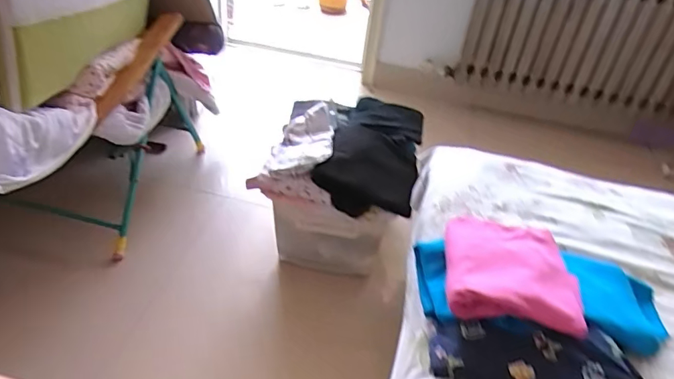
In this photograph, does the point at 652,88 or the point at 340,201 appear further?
the point at 652,88

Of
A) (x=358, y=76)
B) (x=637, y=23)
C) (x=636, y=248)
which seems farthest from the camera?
(x=358, y=76)

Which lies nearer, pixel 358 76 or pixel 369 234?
pixel 369 234

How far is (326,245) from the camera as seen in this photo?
123.6 cm

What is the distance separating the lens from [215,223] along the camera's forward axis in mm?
1680

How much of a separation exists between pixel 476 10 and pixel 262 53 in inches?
37.49

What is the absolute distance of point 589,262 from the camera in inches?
30.31

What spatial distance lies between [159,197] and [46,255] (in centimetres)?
39.9

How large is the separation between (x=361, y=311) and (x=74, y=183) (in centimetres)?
102.6

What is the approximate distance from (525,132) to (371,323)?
1.218 metres

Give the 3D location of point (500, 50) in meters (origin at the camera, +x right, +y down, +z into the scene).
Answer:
(0.678, -0.575, 1.963)

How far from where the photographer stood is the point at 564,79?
1.986 meters

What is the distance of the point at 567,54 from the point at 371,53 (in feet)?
2.997

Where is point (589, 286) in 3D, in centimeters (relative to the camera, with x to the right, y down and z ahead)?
(37.6, 14.4, 70.6)

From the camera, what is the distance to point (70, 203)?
61.77 inches

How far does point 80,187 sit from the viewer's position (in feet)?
5.156

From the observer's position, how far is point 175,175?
5.355 ft

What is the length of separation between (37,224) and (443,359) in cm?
124.2

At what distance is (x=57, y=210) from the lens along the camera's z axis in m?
1.331

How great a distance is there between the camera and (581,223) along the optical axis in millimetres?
893

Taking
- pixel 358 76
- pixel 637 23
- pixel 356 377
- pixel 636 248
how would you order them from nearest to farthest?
pixel 636 248 → pixel 356 377 → pixel 637 23 → pixel 358 76

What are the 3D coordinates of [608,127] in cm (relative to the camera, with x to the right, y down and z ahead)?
(116.1, -26.5, 202.8)

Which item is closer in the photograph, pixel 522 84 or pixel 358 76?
pixel 522 84
